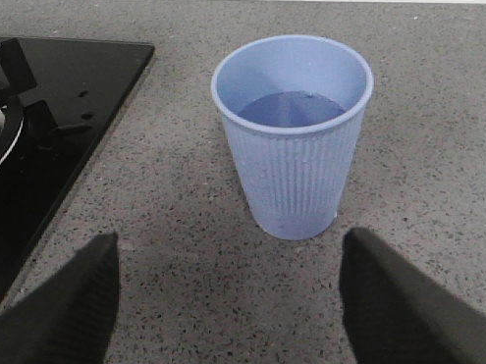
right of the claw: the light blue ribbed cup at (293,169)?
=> Yep.
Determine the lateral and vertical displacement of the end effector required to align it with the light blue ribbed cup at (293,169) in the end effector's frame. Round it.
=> Right 1 in and down 1 in.
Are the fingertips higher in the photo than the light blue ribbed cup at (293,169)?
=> Nope.
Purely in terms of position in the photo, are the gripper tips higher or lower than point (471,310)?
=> Higher.
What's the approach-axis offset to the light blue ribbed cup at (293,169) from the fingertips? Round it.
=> 5 in.
